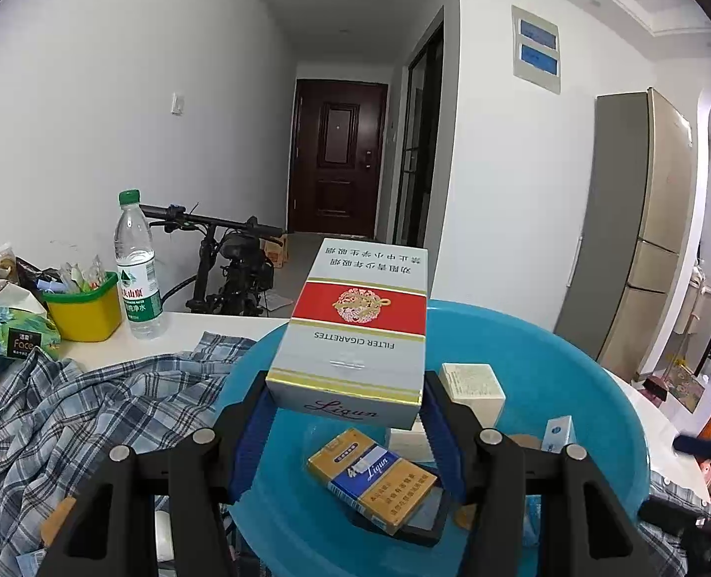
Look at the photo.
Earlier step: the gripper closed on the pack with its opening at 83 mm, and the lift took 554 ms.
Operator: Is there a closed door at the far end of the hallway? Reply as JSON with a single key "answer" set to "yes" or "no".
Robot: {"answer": "yes"}
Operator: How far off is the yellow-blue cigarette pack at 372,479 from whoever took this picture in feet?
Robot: ~0.6 feet
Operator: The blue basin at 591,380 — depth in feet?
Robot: ~0.7 feet
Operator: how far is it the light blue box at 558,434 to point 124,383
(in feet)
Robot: ~1.4 feet
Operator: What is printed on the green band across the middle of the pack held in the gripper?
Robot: The band across the held pack is red, not green, and it has a round gold emblem printed on it.
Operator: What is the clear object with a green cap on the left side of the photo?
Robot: It is a plastic water bottle.
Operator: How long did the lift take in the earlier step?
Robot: The lift took 554 ms.
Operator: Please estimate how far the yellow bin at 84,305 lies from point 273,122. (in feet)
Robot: ~9.5 feet
